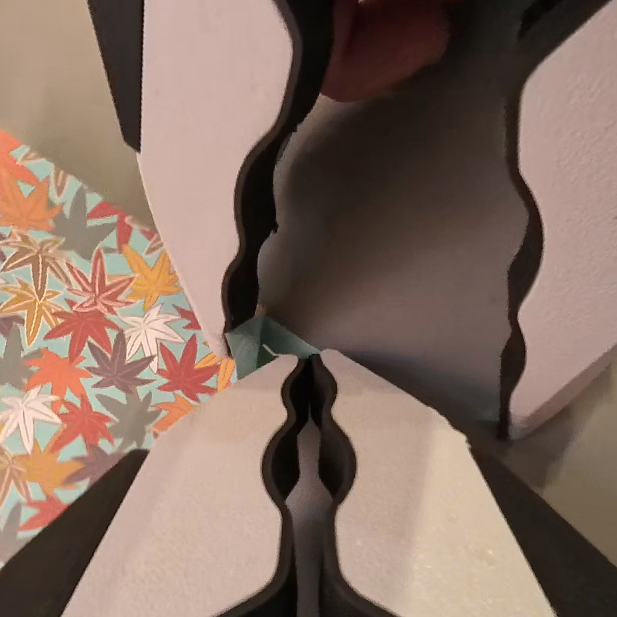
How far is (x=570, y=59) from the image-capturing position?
0.260 feet

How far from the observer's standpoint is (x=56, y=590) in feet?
0.21

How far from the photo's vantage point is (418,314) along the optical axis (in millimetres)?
144

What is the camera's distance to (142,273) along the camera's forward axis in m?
0.16

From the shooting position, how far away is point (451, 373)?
13.8 centimetres

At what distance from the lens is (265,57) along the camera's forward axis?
0.09 metres

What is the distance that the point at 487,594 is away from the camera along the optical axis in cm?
6.4

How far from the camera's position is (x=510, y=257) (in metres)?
0.14

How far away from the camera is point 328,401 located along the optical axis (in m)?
0.11
